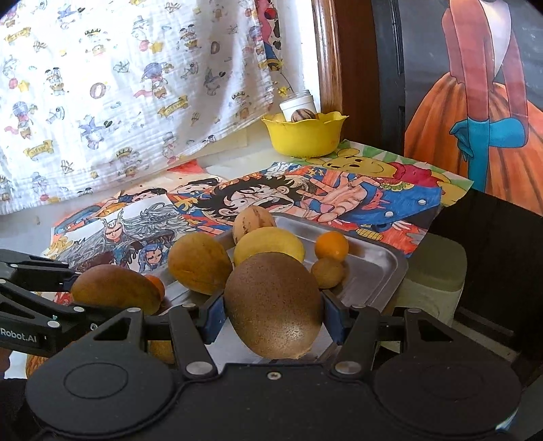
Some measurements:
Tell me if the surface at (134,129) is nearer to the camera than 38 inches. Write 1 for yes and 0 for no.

1

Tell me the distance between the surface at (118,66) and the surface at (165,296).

approx. 17.8 inches

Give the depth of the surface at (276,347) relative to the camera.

approx. 4.3 inches

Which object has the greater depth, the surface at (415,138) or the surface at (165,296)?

the surface at (415,138)

